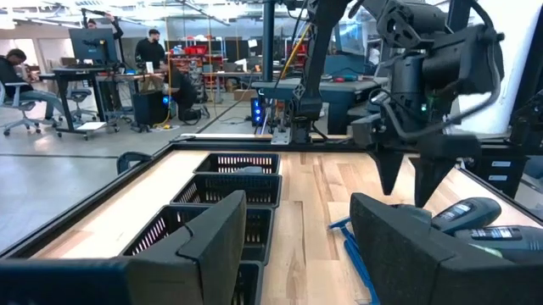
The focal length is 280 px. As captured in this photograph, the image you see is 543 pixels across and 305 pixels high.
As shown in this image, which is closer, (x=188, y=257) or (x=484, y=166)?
(x=188, y=257)

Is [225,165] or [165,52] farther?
[165,52]

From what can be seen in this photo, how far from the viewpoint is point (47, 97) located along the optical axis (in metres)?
3.29

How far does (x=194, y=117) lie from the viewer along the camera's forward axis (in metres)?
3.87

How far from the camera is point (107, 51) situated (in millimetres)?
3092

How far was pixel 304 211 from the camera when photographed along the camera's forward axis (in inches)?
18.68

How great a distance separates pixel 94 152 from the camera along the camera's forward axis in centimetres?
284.4

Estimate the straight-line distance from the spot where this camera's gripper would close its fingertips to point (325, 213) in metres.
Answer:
0.38

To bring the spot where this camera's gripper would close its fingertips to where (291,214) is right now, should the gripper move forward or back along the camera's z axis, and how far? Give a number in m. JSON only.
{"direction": "forward", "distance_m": 0.356}

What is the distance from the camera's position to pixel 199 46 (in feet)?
13.41

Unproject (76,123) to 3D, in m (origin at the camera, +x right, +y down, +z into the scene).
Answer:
(-2.519, -0.408, 3.476)

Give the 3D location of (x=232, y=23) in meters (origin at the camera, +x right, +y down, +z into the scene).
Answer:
(-0.608, -1.959, 4.057)

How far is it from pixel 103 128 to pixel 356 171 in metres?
3.82

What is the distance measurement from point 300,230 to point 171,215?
193 mm

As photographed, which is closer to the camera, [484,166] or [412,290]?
[412,290]

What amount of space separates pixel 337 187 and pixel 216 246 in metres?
0.50

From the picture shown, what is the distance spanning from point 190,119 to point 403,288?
4.03m

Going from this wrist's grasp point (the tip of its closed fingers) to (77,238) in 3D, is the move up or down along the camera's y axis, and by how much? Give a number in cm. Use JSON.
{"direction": "down", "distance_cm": 11.0}

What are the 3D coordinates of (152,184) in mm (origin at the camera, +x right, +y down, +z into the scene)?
(-256, 62, 577)

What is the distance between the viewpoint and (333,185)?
0.56m

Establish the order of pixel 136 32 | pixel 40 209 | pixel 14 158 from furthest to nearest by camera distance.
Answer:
pixel 136 32, pixel 14 158, pixel 40 209

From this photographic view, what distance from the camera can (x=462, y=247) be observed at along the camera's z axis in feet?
0.21

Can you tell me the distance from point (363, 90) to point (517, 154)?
23.36 inches

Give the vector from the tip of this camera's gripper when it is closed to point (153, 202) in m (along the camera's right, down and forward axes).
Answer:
(-0.236, 0.071, 0.404)

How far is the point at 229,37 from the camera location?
13.467ft

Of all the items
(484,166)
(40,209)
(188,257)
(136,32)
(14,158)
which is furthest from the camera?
(136,32)

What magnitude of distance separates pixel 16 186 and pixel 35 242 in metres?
2.50
